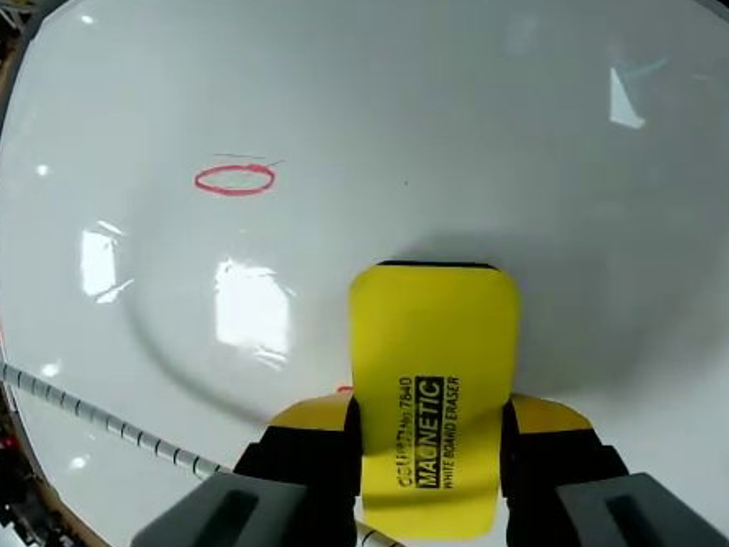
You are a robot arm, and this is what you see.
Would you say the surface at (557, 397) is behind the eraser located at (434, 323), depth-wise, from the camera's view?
yep
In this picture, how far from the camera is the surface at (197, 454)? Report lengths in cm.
15.6
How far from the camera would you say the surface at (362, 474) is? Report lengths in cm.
9.3
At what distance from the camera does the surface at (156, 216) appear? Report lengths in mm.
141
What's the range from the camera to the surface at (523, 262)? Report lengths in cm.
11.2
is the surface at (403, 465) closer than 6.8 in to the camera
yep
